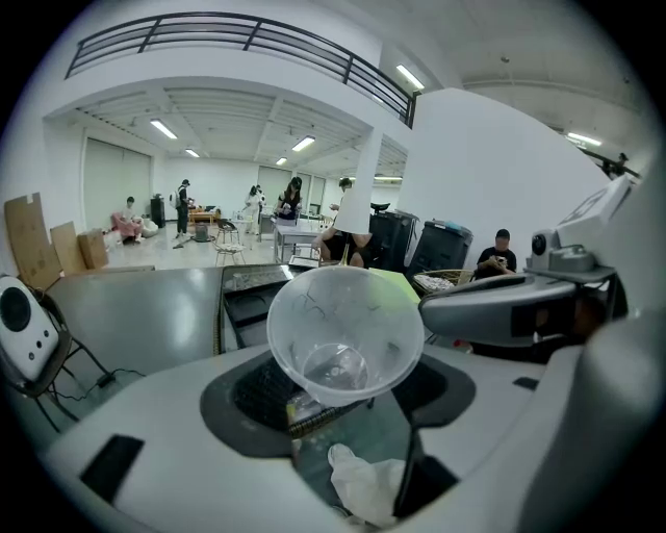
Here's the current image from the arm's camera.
- Work out whether the black rectangular tray at pixel (251, 303) or pixel (413, 174) is the more distant one.
- pixel (413, 174)
- Please identify which of pixel (288, 136) and pixel (377, 261) is nearest the camera.
- pixel (377, 261)
- Pick the nearer of pixel (300, 121) and pixel (239, 182).
- pixel (300, 121)
- In this picture, how far from the camera is pixel (458, 144)?
- 1.77 meters
- How far is the black rectangular tray at pixel (251, 303) located from pixel (239, 182)?
- 6.03 meters
- Straight-line distance, pixel (458, 144) to pixel (477, 217)?
- 1.28 meters
- What's the distance from my viewpoint to pixel (477, 217)?
- 1.77 meters
